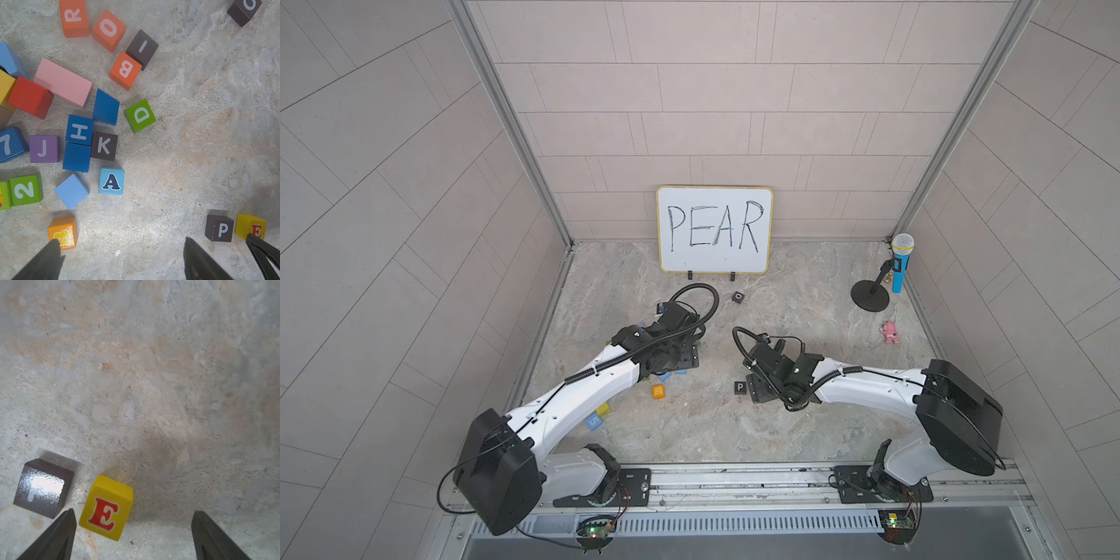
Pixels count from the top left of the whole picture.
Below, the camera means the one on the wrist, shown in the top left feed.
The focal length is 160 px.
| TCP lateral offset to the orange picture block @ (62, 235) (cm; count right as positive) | -6.8 |
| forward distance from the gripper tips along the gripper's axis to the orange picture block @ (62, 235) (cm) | 6.0 |
